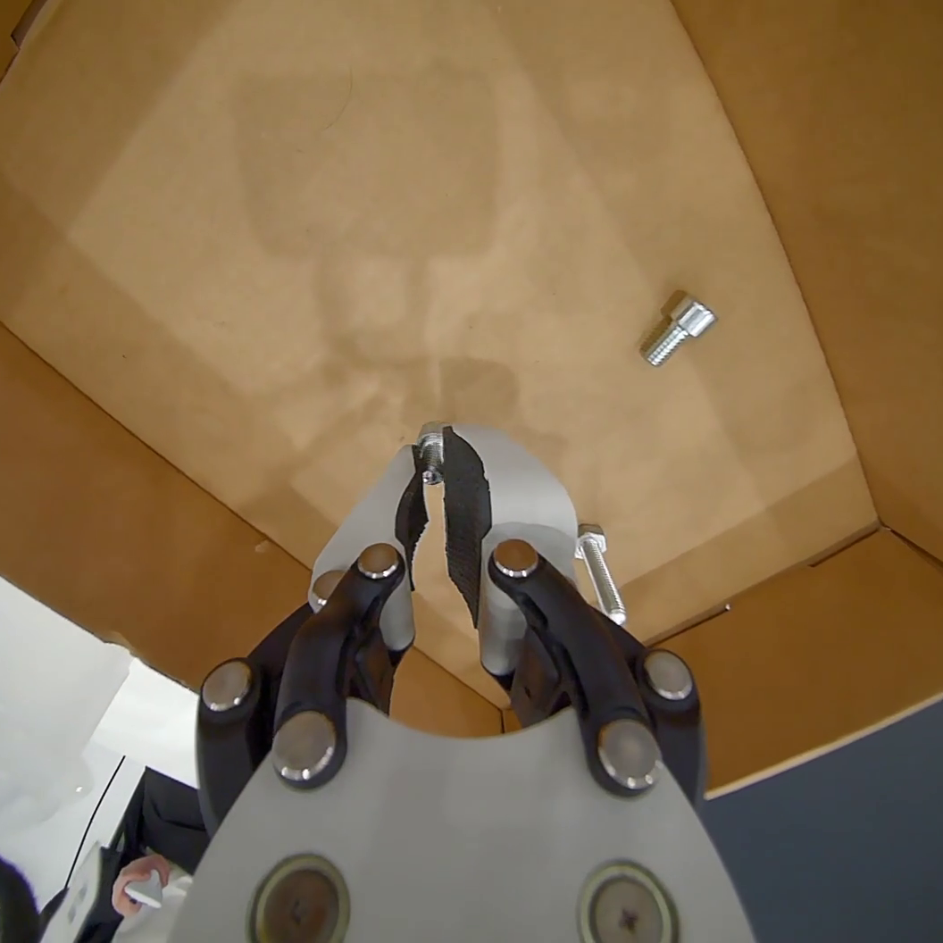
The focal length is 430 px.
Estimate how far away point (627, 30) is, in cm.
9.5
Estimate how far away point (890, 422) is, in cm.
12.7
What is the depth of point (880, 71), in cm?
6.6
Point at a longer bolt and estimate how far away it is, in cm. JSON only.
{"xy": [590, 538], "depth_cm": 16.5}
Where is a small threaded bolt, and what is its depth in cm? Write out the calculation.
Pixel: (690, 319)
Opposite edges: (652, 364), (703, 305)
Apparent size = sqrt((703 - 652)**2 + (364 - 305)**2) = 78 px
Actual size ~ 2.2 cm
Distance from the camera = focal length * actual size / apparent size = 430 * 2.2 / 78 = 12.1 cm
